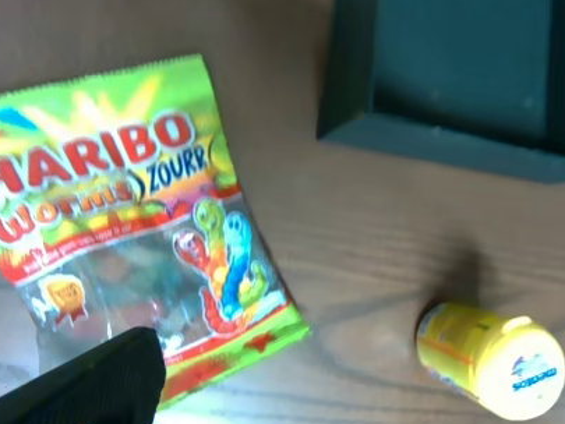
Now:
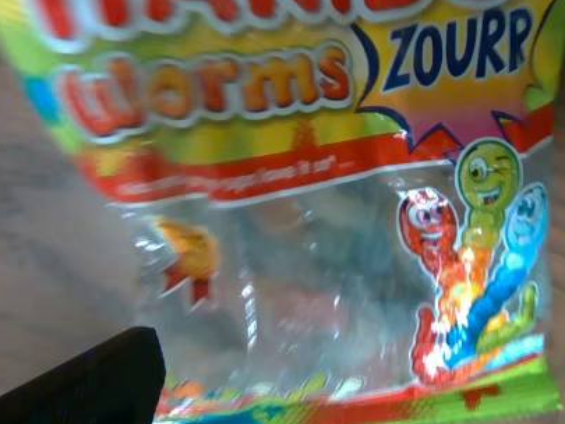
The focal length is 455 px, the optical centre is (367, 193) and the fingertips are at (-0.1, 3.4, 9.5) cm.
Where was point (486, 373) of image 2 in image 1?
[256, 322]
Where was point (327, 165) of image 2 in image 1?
[128, 227]
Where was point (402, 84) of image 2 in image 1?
[157, 189]
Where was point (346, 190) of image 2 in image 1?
[143, 241]
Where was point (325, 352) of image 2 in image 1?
[158, 328]
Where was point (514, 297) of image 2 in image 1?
[248, 269]
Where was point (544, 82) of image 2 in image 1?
[225, 172]
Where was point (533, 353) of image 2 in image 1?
[280, 304]
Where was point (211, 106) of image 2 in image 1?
[66, 213]
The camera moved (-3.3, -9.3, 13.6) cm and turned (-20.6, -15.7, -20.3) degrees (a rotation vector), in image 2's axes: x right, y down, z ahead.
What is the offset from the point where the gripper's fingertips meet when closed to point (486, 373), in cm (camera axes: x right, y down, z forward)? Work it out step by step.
Same point in image 1: (256, 322)
Lens distortion: small
With the camera's turn undone = (256, 322) rotated by (20.6, 15.7, 20.3) degrees = (375, 134)
Shift in y = 134 - 373 = -239 px
Pixels from centre = 134 - 193 = -59 px
Depth = (focal length * move down - pixels from centre * move ahead) / shift = (455 * (-9.3) - (-59) * 13.6) / (-239) = (-4231.5 - (-802.4)) / (-239) = -3429.1 / (-239) = 14.3 cm
Right of the camera = (x - centre x) * depth / focal length = (486 - 367) * 14.3 / 455 = 3.7 cm
Down from the camera = (y - centre y) * depth / focal length = (373 - 193) * 14.3 / 455 = 5.7 cm
Offset = (right, down, depth) - fingertips = (3.7, 5.7, 14.3) - (-0.1, 3.4, 9.5) = (3.8, 2.3, 4.8) cm
Between the fingers? no
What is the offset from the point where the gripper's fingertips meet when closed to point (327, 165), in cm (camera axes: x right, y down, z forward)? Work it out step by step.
Same point in image 1: (128, 227)
Lens distortion: small
With the camera's turn undone = (128, 227) rotated by (20.6, 15.7, 20.3) degrees = (290, 4)
Shift in y = 4 - 165 = -161 px
Pixels from centre = 4 - 193 = -189 px
Depth = (focal length * move down - pixels from centre * move ahead) / shift = (455 * (-9.3) - (-189) * 13.6) / (-161) = (-4231.5 - (-2570.4)) / (-161) = -1661.1 / (-161) = 10.3 cm
Right of the camera = (x - centre x) * depth / focal length = (327 - 367) * 10.3 / 455 = -0.9 cm
Down from the camera = (y - centre y) * depth / focal length = (165 - 193) * 10.3 / 455 = -0.6 cm
Offset = (right, down, depth) - fingertips = (-0.9, -0.6, 10.3) - (-0.1, 3.4, 9.5) = (-0.8, -4.0, 0.8) cm
Between the fingers? no
